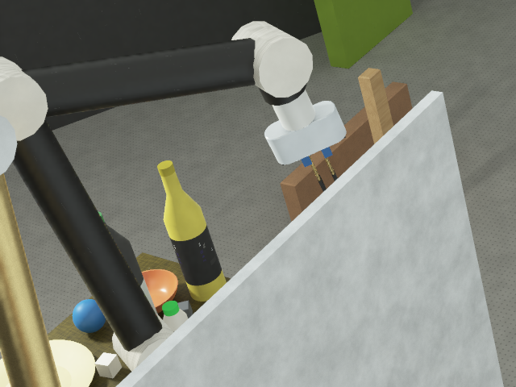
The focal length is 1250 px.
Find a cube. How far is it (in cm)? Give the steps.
Position in the image: (108, 365)
Edges: (99, 358), (117, 372)
Size in pixels = √((117 - 99)² + (372 - 358)²) = 23 px
Real size ≈ 4.4 cm
Depth = focal length · real size / size in pixels = 1250 · 4.4 / 23 = 239.1 cm
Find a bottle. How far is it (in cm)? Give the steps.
Position in the image: (190, 238)
Edges: (169, 236), (205, 223)
Size in pixels = √((205 - 169)² + (236 - 223)²) = 38 px
Real size ≈ 7.4 cm
Depth = focal length · real size / size in pixels = 1250 · 7.4 / 38 = 243.4 cm
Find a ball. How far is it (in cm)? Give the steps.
Position in the image: (88, 316)
Edges: (79, 303), (95, 331)
Size in pixels = √((95 - 79)² + (331 - 303)²) = 32 px
Real size ≈ 6.3 cm
Depth = focal length · real size / size in pixels = 1250 · 6.3 / 32 = 246.1 cm
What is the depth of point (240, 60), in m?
2.02
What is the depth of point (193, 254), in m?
2.42
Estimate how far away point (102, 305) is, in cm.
211.1
